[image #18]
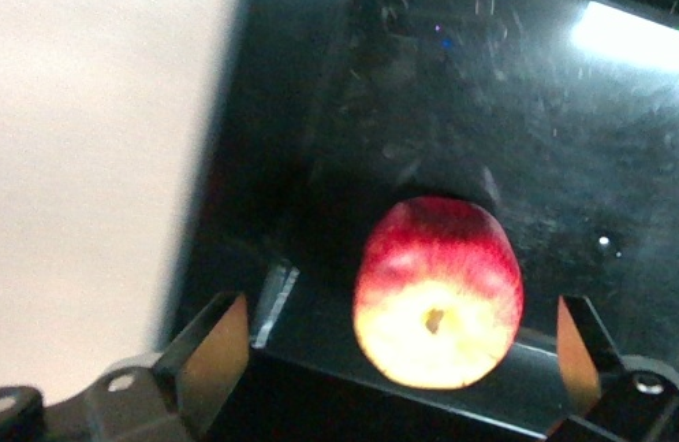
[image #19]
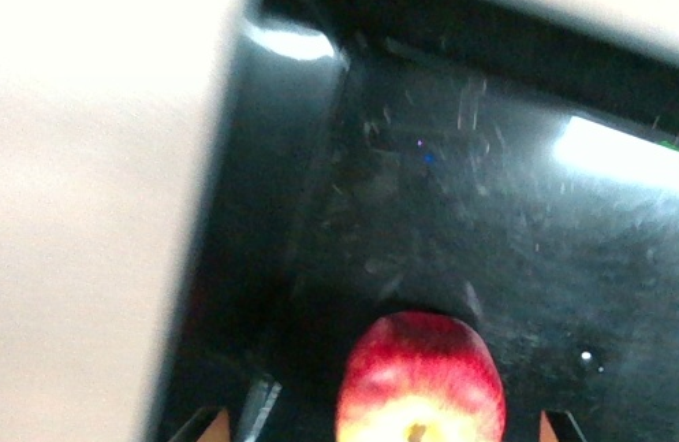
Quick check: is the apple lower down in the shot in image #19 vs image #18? Yes
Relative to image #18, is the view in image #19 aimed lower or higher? Higher
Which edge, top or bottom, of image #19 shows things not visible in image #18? Top
